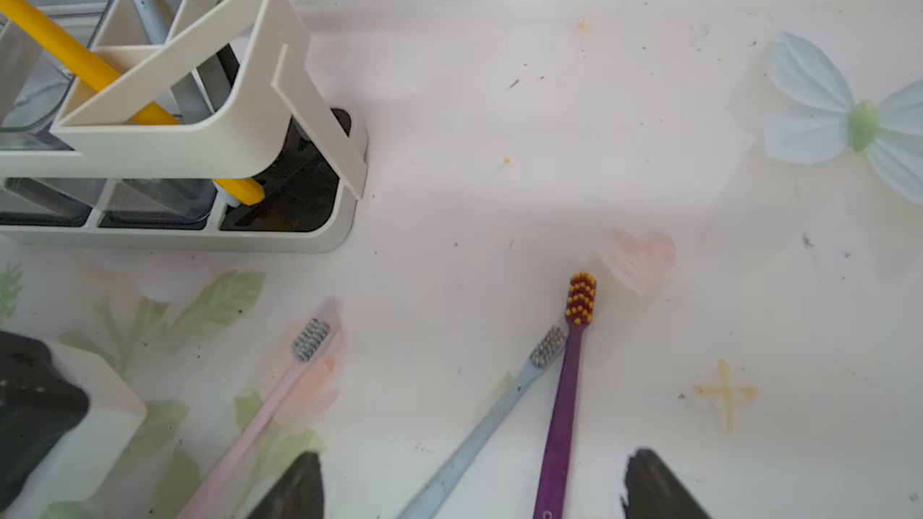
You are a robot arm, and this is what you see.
Which way, and how far, should the hand shift sideways to be centered on the light blue toothbrush seen at (452, 462)?
For the light blue toothbrush seen at (452, 462): 1.1cm left.
How far is the fingertip position from the pink toothbrush seen at (249, 431)?
19.0cm in a straight line.
Along the viewing direction, how far away is the light blue toothbrush seen at (452, 462)?
22.0cm.
With a tolerance of 4.8cm, is the gripper pointed at the purple toothbrush seen at (559, 446)?
nope
Along the gripper's pointing direction, how far is the fingertip plane from the purple toothbrush seen at (559, 446)?
Around 8.2cm to go.
